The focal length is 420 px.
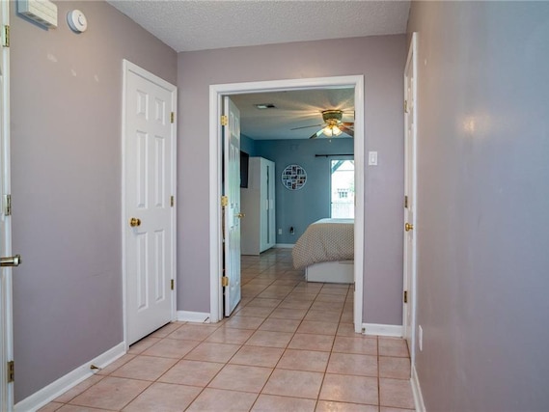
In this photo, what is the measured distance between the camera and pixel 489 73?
93 centimetres

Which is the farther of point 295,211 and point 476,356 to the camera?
point 295,211

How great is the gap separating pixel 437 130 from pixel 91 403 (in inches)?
83.8

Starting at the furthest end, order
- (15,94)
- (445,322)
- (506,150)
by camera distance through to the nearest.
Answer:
1. (15,94)
2. (445,322)
3. (506,150)

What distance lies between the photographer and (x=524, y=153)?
2.43 ft

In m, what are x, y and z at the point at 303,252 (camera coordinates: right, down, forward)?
(0.37, 0.59, 5.37)

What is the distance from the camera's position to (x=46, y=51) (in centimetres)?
217

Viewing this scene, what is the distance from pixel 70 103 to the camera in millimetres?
2361

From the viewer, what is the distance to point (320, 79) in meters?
3.40

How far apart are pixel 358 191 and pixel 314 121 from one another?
12.4ft

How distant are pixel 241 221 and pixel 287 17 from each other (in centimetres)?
513

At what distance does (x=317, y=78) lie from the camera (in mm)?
3403

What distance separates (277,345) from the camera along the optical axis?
3.07 metres

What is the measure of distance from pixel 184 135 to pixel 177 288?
1.34 metres

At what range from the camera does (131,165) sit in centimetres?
296

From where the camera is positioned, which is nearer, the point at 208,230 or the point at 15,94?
the point at 15,94

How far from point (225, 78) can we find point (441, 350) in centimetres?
279

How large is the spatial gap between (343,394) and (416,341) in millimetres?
492

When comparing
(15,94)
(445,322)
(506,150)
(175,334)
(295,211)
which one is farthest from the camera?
(295,211)

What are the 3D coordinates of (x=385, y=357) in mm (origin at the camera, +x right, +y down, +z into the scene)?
(744, 1018, 2853)

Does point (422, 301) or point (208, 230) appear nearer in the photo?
point (422, 301)

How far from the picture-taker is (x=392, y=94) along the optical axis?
330cm

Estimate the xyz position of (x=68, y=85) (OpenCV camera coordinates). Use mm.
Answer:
(-1165, -680, 2340)
